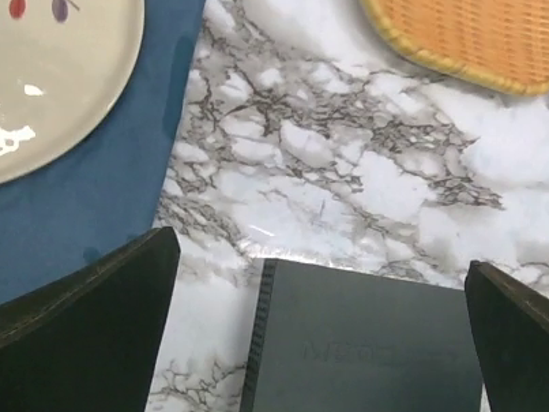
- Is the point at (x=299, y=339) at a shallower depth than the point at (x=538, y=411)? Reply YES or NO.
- NO
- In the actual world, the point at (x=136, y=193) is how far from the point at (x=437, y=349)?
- about 8 inches
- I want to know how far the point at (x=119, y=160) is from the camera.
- about 12 inches
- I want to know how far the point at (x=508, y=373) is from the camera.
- about 4 inches
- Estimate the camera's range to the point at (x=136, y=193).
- about 12 inches
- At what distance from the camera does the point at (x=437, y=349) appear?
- about 13 inches
